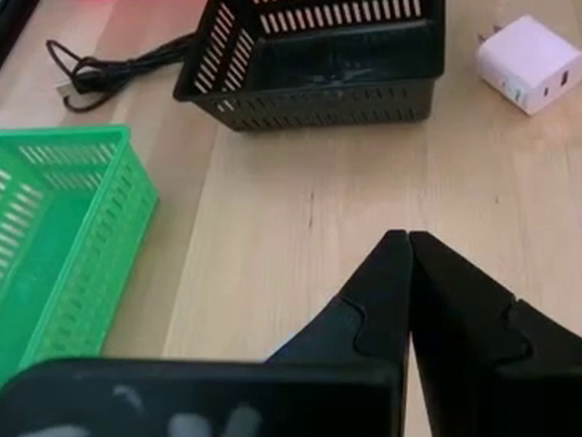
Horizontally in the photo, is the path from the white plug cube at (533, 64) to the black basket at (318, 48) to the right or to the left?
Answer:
Left.
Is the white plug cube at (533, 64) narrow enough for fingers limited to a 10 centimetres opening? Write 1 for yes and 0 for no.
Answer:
1
